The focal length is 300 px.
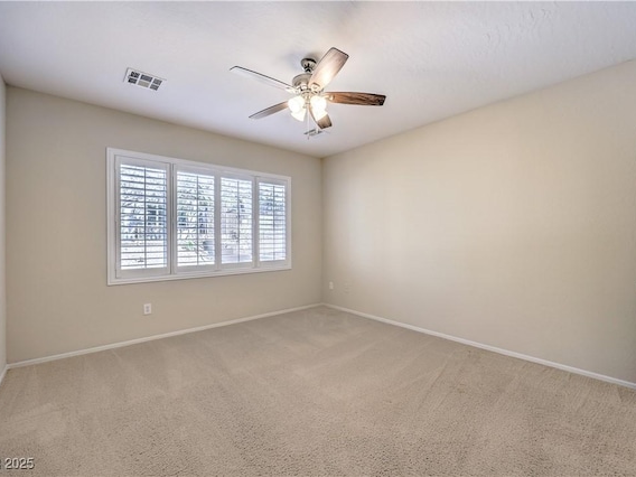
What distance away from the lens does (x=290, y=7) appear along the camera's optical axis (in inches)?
75.0

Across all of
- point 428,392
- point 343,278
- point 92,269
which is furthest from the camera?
point 343,278

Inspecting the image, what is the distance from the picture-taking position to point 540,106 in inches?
111

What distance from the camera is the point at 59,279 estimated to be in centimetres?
317

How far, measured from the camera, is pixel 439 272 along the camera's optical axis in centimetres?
368

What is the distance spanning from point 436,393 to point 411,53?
8.87ft

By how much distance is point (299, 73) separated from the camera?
103 inches

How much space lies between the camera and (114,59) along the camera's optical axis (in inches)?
97.5

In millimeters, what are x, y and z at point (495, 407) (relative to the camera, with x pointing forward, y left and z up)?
(2138, -1307, -1239)

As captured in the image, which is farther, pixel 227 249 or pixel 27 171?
pixel 227 249

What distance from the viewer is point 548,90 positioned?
2758 mm

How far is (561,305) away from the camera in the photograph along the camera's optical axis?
2.71 metres

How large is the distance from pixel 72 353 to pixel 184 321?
3.64 ft

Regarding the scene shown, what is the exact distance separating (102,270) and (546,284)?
15.2 feet

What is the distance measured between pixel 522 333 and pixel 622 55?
255 centimetres

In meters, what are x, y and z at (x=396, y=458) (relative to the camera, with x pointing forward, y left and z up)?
(1.67, -0.45, -1.25)

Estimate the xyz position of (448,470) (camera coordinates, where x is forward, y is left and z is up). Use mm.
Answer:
(1580, -706, -1254)

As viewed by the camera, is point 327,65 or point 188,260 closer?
point 327,65

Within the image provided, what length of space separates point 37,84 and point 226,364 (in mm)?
3199

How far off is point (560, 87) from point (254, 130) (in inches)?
133

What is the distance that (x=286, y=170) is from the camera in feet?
16.2

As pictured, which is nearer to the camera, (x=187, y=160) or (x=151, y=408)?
(x=151, y=408)

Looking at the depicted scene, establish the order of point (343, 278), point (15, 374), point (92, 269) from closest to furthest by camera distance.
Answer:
point (15, 374), point (92, 269), point (343, 278)
